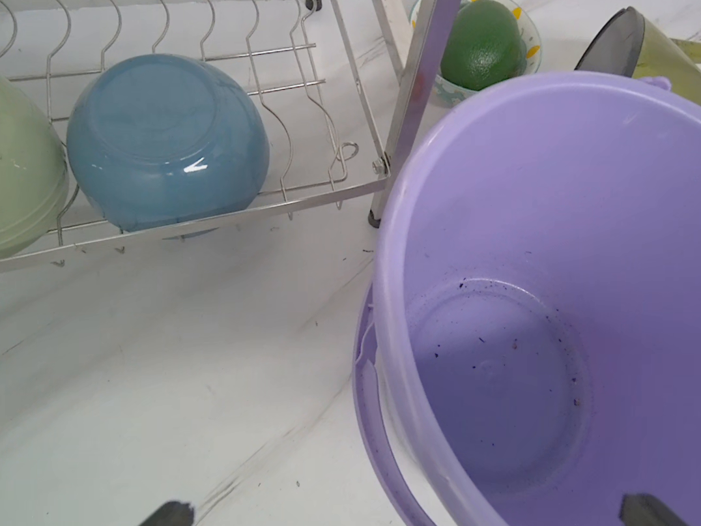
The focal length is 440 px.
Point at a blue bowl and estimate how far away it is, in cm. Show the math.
Location: (169, 152)
Endpoints: (149, 55), (182, 221)
Size in pixels = √((182 − 149)² + (221 − 55)²) = 169 px
Physical size ≈ 9.3 cm
Depth = focal length × physical size ÷ size in pixels = 440 × 9.3 ÷ 169 = 24.2 cm
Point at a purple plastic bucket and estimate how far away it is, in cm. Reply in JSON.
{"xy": [633, 263], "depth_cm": 26.3}
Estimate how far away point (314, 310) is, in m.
0.318
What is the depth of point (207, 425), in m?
0.280
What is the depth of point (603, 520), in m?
0.244
